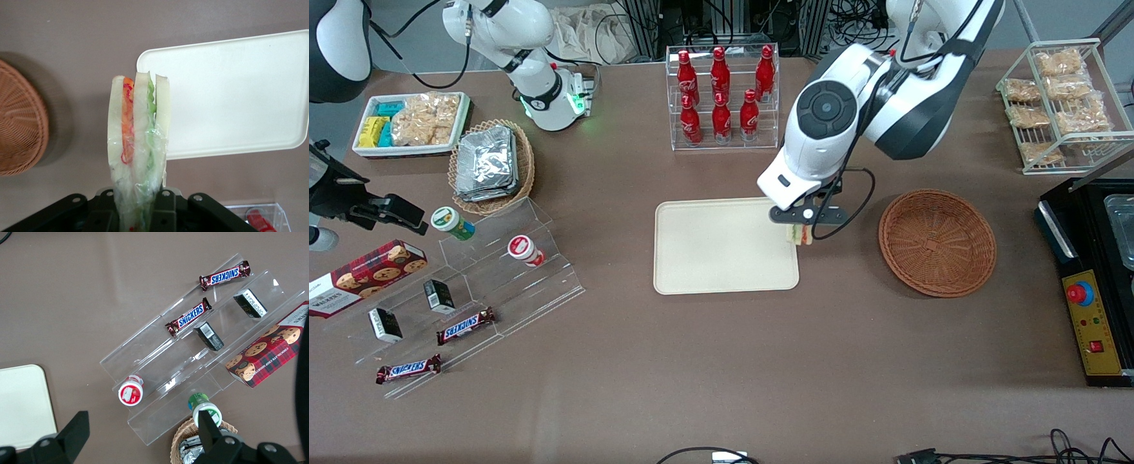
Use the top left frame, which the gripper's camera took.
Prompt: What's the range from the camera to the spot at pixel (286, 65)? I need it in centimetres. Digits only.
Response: 40.0

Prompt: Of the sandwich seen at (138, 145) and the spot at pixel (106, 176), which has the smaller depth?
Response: sandwich seen at (138, 145)

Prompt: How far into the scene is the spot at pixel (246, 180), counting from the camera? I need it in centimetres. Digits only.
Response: 50.0

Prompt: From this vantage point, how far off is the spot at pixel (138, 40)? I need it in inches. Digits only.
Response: 15.6

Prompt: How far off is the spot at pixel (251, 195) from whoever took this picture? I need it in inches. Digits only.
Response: 20.2

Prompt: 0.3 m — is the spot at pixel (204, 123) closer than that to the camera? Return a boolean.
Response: false

